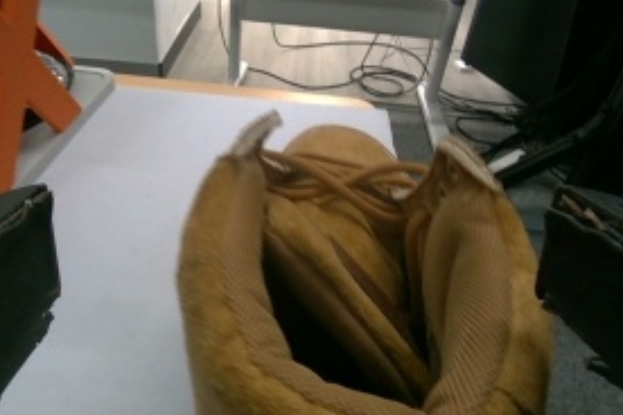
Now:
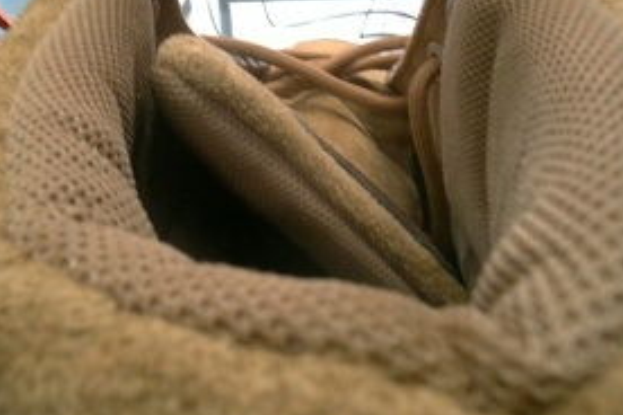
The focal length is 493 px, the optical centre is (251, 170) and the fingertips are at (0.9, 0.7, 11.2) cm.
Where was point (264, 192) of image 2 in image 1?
[319, 306]
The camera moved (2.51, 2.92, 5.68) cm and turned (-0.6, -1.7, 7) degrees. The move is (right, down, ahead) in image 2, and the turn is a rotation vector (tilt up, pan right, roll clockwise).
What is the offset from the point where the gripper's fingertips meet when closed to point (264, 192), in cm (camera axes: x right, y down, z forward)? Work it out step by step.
Same point in image 1: (319, 306)
Lens distortion: small
Without the rotation = (319, 306) rotated by (0.6, 1.7, -7) degrees = (350, 291)
Shift in y = 291 - 192 = 99 px
Pixels from centre = 291 - 170 = 121 px
Depth = (focal length * move down - pixels from centre * move ahead) / shift = (493 * 2.92 - 121 * 5.68) / 99 = (1439.56 - 687.28) / 99 = 752.28 / 99 = 7.6 cm
Right of the camera = (x - centre x) * depth / focal length = (264 - 251) * 7.6 / 493 = 0.2 cm
Down from the camera = (y - centre y) * depth / focal length = (192 - 170) * 7.6 / 493 = 0.3 cm
From the fingertips = (right, down, depth) - fingertips = (0.2, 0.3, 7.6) - (0.9, 0.7, 11.2) = (-0.7, -0.4, -3.6) cm
Between the fingers? maybe
